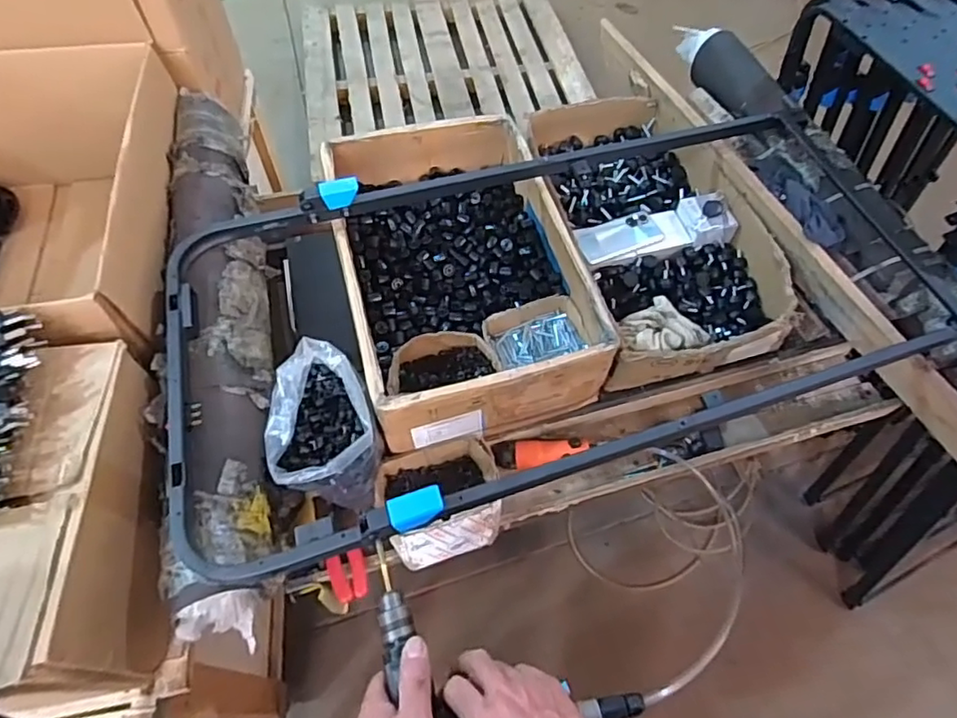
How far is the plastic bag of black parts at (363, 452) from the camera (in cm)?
81.7
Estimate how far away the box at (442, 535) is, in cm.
84.0
